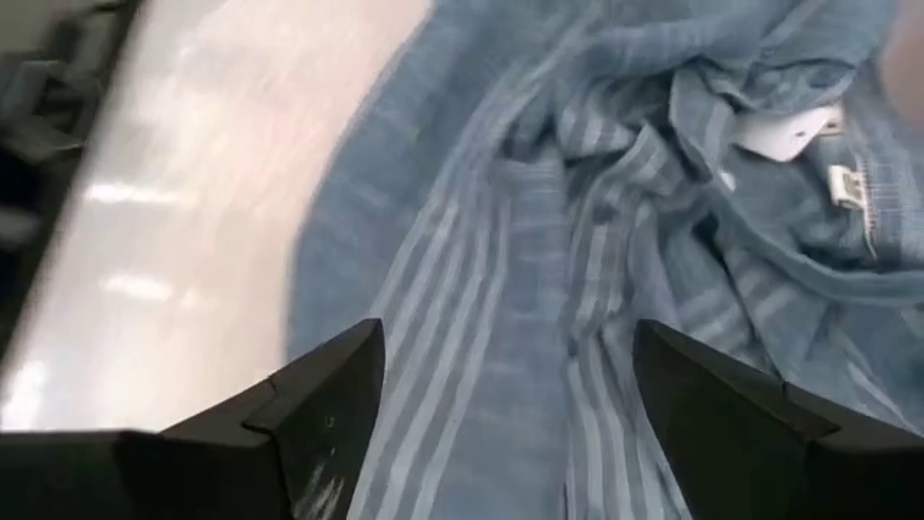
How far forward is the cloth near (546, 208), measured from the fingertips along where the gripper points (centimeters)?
18.0 centimeters

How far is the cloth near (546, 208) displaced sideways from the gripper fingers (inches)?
right by 1.5 inches

